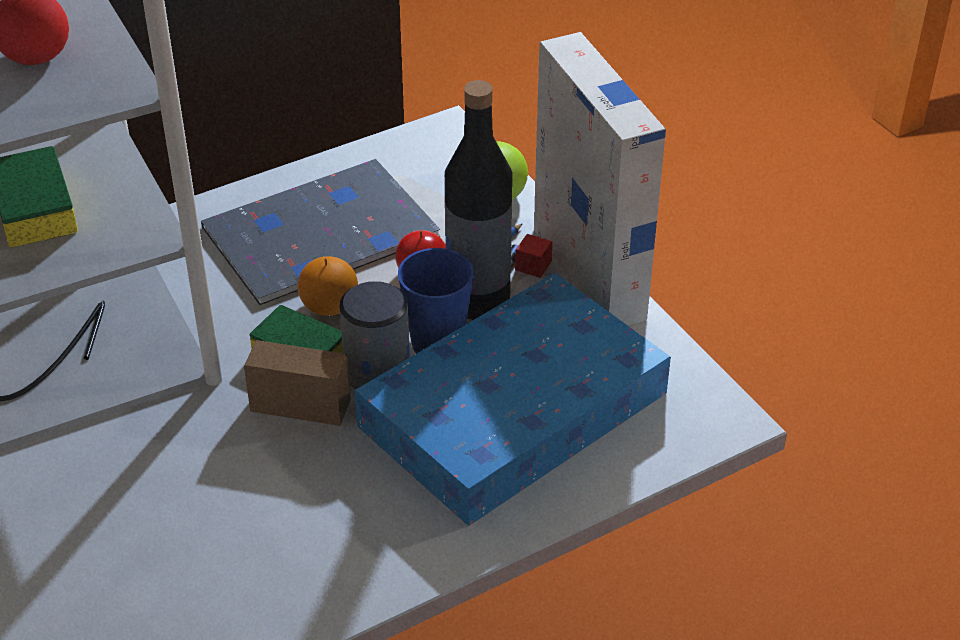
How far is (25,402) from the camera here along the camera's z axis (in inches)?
68.98

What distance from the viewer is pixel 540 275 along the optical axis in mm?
1915

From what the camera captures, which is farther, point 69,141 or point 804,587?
point 804,587

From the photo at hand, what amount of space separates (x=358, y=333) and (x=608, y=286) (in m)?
0.30

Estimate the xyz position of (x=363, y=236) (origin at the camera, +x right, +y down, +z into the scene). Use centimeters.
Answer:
(-14.4, -10.3, 195.8)

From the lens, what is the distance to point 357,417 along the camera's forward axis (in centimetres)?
172.7

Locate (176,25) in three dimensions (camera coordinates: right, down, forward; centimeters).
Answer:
(-40.0, -38.8, 209.3)

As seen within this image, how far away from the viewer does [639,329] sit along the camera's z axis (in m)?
1.85

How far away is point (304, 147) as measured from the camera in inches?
91.84

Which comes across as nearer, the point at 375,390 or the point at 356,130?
the point at 375,390

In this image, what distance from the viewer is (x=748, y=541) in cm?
256.0

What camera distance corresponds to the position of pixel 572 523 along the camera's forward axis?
5.379 ft

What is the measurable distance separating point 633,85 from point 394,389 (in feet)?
6.38

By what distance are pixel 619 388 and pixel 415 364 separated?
0.730ft

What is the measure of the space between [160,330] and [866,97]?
82.37 inches

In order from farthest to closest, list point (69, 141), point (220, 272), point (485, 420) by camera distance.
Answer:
1. point (220, 272)
2. point (69, 141)
3. point (485, 420)

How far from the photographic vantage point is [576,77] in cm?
174.7
